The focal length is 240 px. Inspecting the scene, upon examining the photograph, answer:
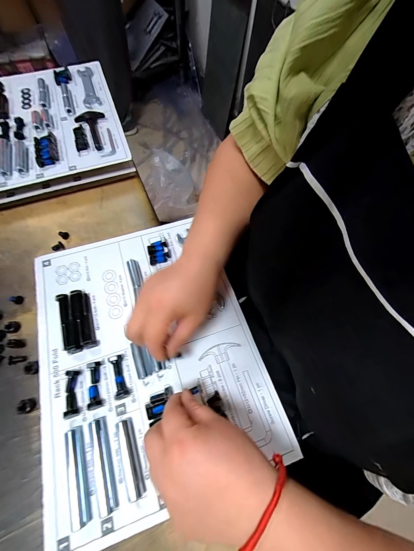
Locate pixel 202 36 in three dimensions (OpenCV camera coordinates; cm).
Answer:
(-2.7, -160.7, 160.2)

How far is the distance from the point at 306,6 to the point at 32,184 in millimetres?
452

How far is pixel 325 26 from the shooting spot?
0.148 meters

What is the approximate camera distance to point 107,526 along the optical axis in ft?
0.802

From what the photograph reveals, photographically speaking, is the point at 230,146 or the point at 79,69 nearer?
the point at 230,146

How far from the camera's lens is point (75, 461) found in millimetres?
270

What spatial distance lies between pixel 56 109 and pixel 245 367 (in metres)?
0.622

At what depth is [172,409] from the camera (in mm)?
223

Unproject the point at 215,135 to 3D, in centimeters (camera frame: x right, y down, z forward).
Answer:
(6.0, -100.9, 171.9)

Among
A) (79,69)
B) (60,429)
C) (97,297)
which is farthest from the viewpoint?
(79,69)

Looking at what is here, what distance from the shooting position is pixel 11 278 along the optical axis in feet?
1.232

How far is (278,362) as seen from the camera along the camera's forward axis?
324 mm

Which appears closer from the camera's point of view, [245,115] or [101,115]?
[245,115]

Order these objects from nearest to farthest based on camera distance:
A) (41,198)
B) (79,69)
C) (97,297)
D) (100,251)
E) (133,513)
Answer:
(133,513) → (97,297) → (100,251) → (41,198) → (79,69)

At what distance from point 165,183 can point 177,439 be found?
1.283 m

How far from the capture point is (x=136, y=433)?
281 mm

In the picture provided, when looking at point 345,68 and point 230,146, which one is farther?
point 230,146

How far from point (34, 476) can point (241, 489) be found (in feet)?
0.804

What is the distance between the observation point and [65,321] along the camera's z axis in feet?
1.088

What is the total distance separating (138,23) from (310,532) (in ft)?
7.642

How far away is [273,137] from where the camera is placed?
226 millimetres

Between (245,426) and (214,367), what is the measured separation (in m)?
0.075

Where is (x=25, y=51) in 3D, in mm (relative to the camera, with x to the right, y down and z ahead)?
(-945, -1167, 1237)
